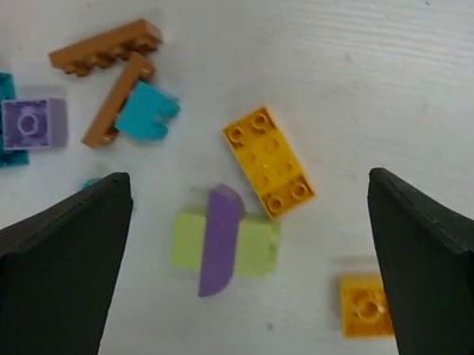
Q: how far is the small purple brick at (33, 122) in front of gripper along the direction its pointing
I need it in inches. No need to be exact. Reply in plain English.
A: Approximately 4 inches.
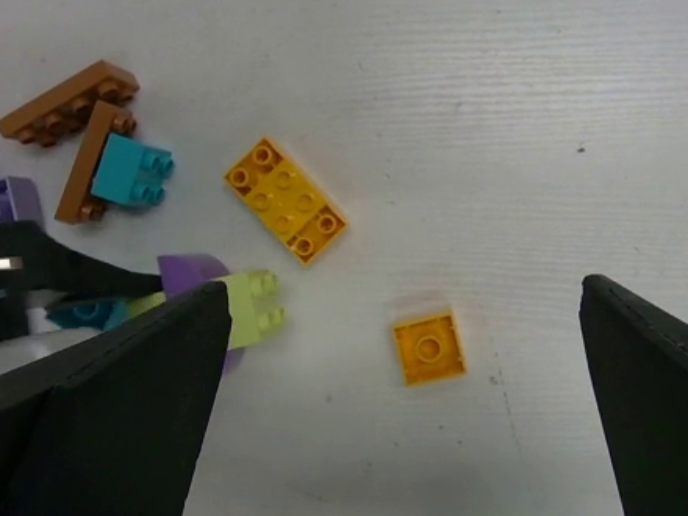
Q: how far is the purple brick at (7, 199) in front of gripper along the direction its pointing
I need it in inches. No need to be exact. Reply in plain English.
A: Approximately 5 inches.
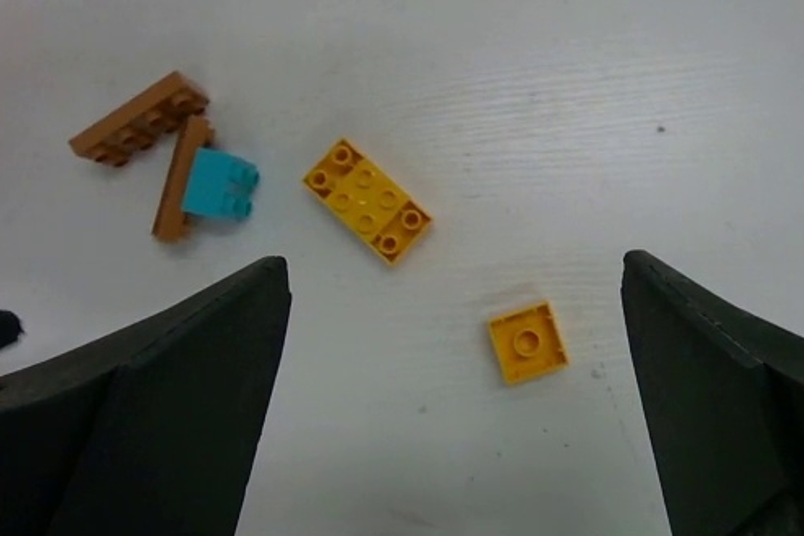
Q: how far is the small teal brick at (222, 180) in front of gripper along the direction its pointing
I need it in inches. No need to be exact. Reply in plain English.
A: Approximately 5 inches.
